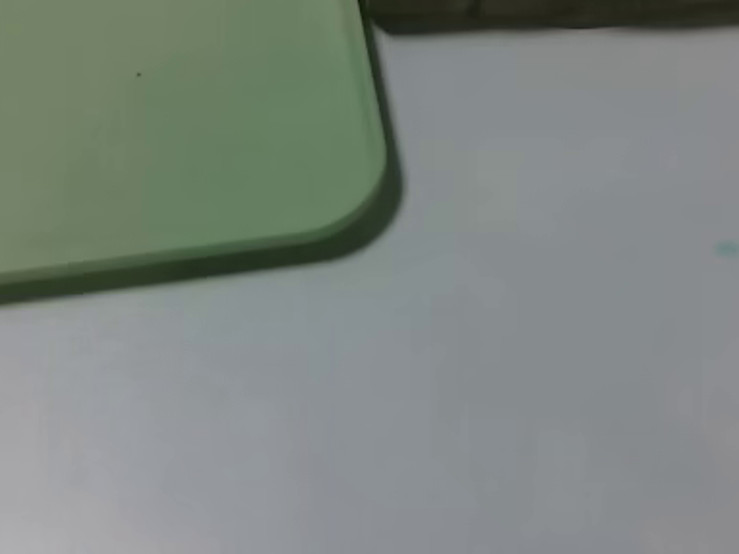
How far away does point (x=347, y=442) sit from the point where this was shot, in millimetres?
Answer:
365 mm
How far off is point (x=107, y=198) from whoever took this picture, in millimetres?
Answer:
405 mm
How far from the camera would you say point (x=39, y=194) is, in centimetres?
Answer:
40.6 cm
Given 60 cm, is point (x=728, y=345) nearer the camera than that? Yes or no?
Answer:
yes
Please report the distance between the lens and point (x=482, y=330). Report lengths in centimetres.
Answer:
38.4 cm
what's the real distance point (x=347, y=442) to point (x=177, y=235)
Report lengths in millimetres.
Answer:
92 mm
